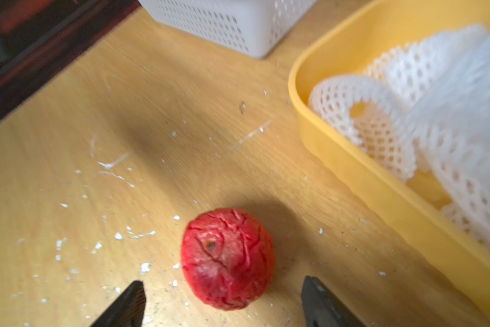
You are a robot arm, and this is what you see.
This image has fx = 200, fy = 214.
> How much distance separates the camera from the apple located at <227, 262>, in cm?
~12 centimeters.
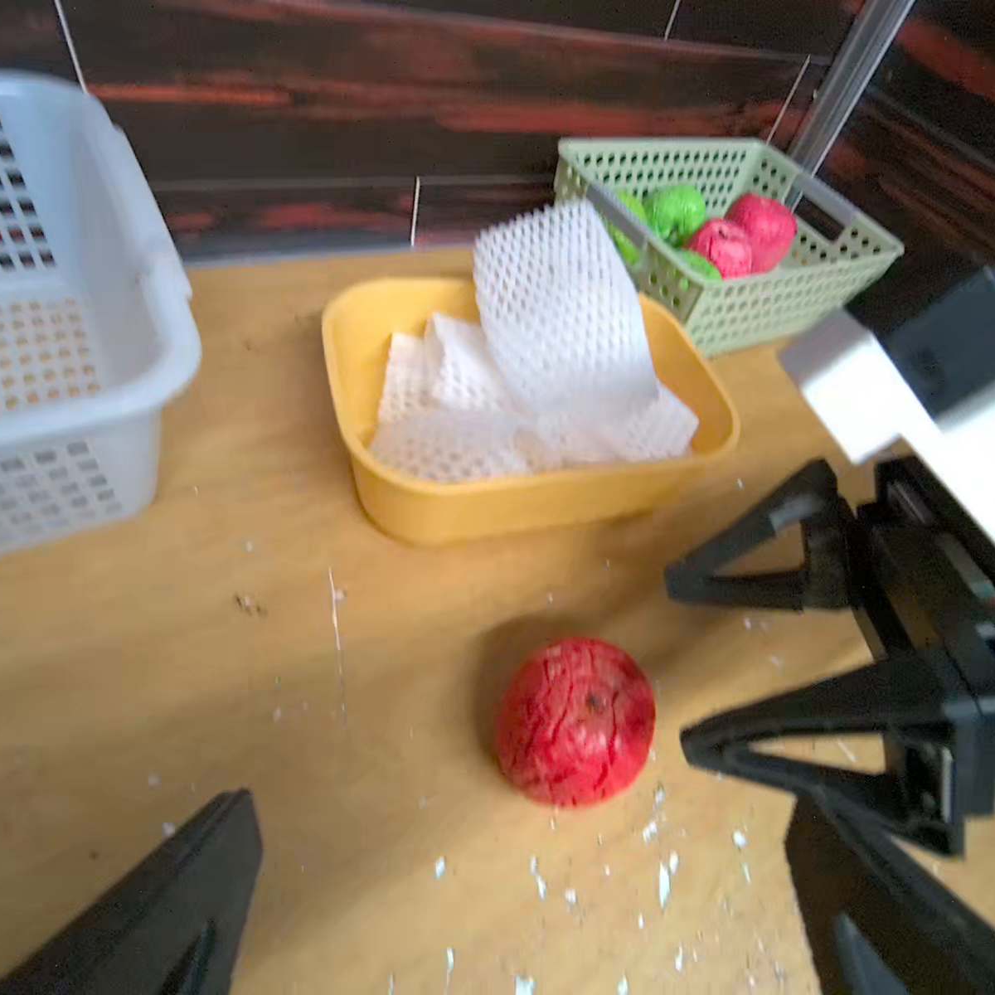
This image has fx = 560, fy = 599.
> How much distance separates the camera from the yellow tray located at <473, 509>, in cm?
~30 centimeters.
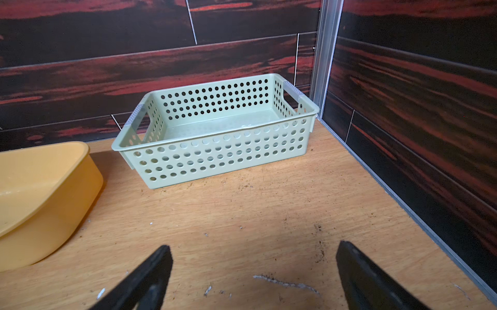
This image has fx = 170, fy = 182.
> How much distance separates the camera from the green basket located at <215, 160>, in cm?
~28 centimeters.
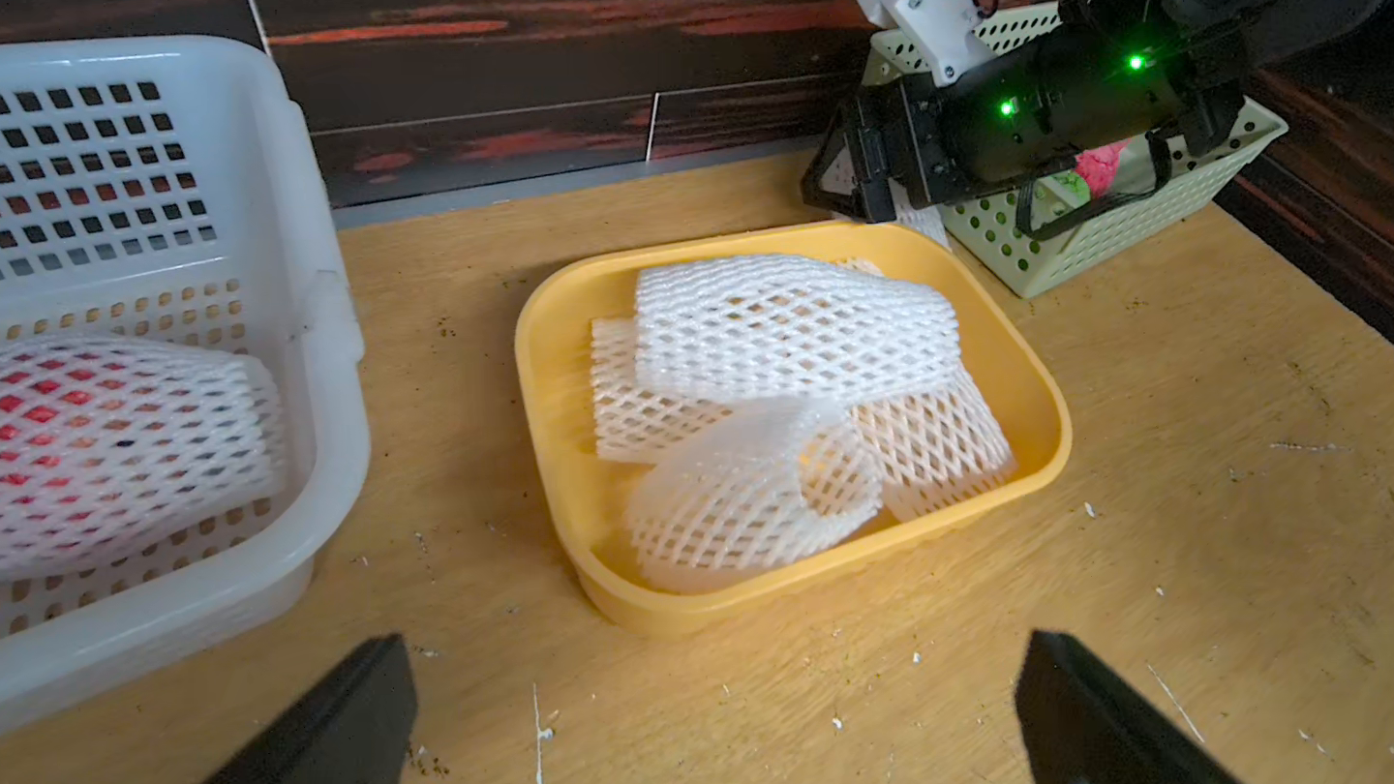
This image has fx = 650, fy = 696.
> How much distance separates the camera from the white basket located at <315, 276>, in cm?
~23 centimeters.
